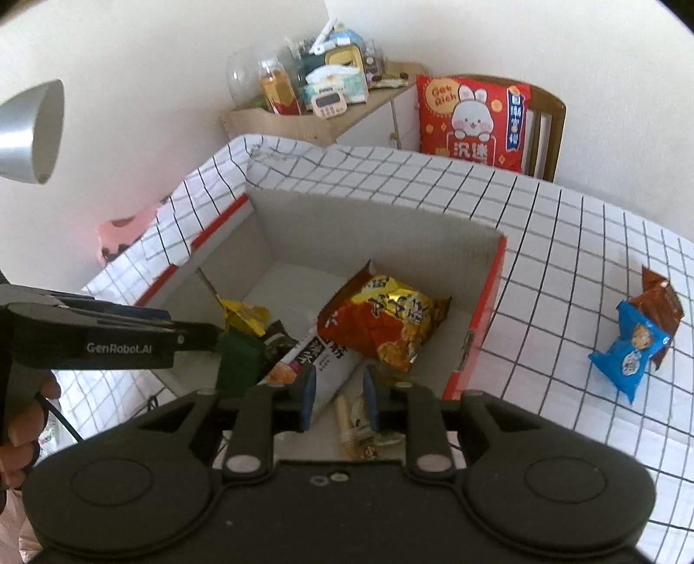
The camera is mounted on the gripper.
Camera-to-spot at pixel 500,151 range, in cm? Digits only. 81
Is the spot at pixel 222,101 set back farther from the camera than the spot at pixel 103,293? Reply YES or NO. YES
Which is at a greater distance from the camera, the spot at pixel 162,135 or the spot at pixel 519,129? spot at pixel 519,129
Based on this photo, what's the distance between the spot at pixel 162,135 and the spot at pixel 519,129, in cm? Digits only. 98
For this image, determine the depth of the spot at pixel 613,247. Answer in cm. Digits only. 31
